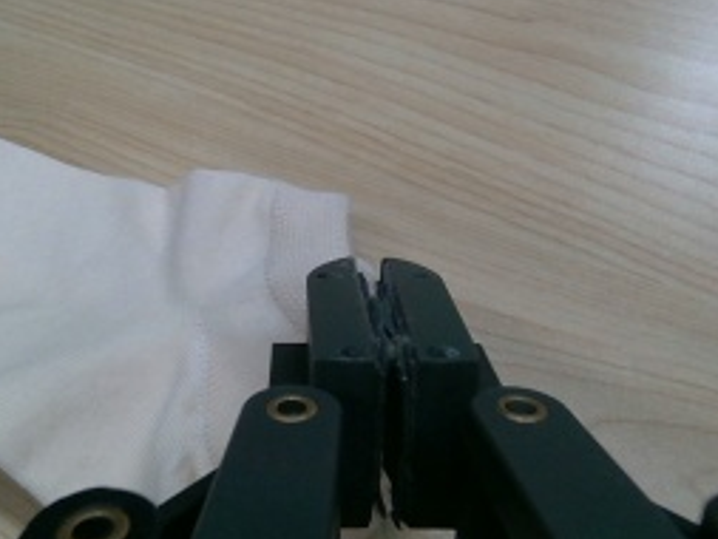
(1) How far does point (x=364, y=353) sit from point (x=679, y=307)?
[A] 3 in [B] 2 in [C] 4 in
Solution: C
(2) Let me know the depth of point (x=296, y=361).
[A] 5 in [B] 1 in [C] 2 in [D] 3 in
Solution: D
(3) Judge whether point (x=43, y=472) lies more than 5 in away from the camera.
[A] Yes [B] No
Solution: B
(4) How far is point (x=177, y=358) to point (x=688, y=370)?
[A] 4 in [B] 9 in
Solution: A
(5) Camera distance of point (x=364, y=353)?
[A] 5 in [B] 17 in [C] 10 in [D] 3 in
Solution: D
